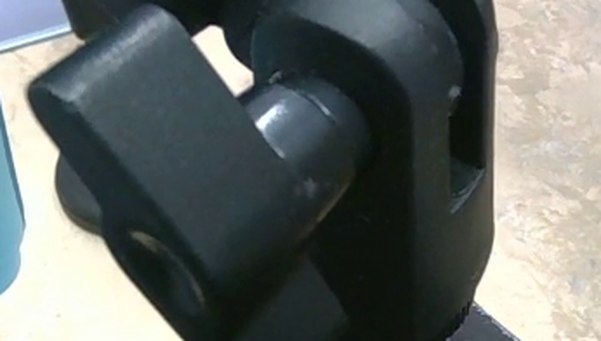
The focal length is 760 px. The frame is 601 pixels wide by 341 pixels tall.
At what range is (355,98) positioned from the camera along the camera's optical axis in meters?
0.066

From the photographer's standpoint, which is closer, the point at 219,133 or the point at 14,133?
the point at 219,133

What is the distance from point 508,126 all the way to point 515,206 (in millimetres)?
69

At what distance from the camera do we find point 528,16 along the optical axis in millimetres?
557

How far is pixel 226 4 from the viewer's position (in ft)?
0.348

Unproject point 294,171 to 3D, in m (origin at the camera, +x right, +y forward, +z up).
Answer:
(0.000, 0.060, 0.000)

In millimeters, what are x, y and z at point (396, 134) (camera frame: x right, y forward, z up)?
(9, 65, 3)

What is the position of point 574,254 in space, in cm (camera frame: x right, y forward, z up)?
(15.2, 40.5, -4.7)

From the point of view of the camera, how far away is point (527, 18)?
1.829 feet

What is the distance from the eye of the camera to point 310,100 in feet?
0.211

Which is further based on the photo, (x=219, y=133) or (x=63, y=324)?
(x=63, y=324)

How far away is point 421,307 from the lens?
78 millimetres

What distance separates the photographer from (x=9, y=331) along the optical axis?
1.367 ft

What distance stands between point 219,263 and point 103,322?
377mm

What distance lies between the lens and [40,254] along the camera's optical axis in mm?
450

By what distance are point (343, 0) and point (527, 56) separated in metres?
0.490

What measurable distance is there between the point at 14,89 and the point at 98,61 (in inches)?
21.25

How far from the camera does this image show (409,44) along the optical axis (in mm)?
64

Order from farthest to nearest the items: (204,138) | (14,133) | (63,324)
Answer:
(14,133)
(63,324)
(204,138)

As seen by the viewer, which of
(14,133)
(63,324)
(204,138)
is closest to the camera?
(204,138)

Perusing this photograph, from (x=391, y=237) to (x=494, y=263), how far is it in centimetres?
35.3

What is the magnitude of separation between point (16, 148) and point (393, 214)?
485 millimetres

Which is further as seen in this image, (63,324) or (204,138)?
(63,324)
